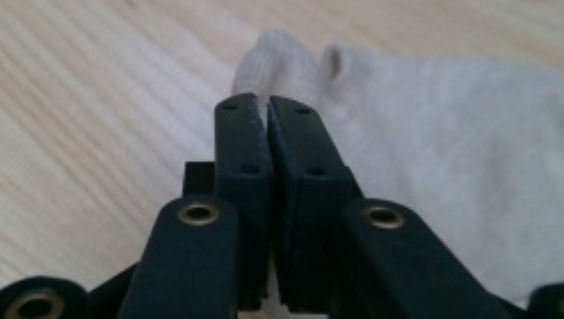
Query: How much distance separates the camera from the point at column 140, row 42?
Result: 17.3 cm
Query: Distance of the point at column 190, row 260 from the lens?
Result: 6.3 cm
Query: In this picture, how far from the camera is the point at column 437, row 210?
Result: 15.7 cm
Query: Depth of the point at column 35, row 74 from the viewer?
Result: 16.0 cm
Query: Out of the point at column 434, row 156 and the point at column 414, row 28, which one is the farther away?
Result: the point at column 414, row 28
